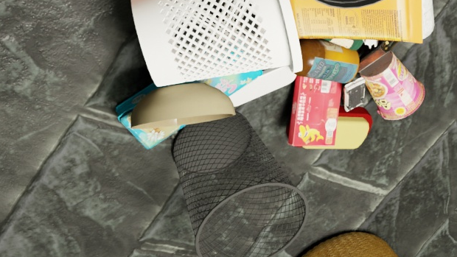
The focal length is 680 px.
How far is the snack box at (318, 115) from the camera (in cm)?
119.5
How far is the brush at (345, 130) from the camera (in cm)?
127.1
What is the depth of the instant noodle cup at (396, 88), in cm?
123.1
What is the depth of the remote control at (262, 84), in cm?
115.3
